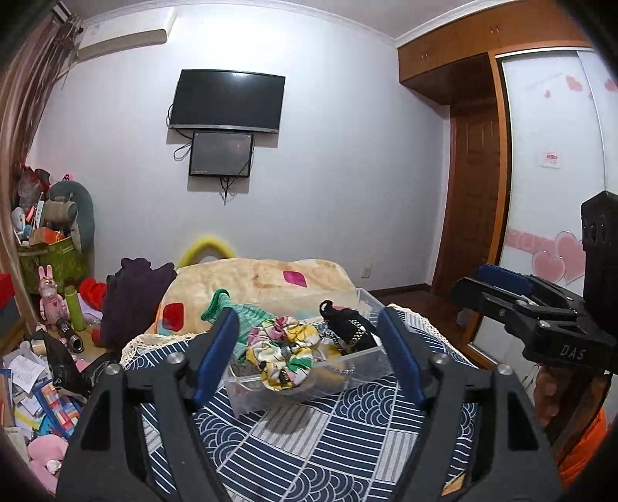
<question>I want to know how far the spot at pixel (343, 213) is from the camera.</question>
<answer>Approximately 1.821 m.</answer>
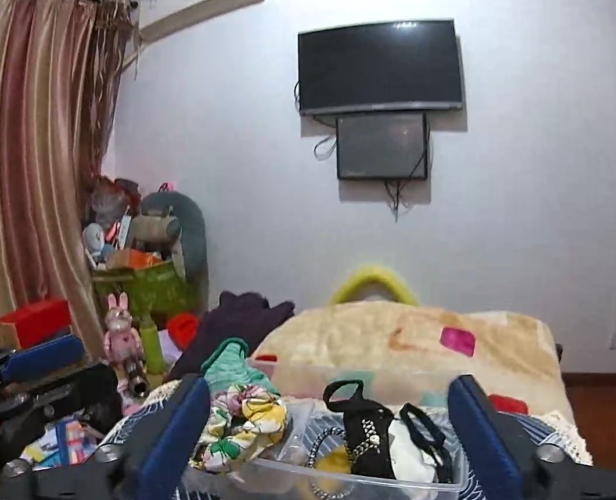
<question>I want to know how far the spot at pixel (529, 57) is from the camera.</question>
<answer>Approximately 1.224 m.</answer>
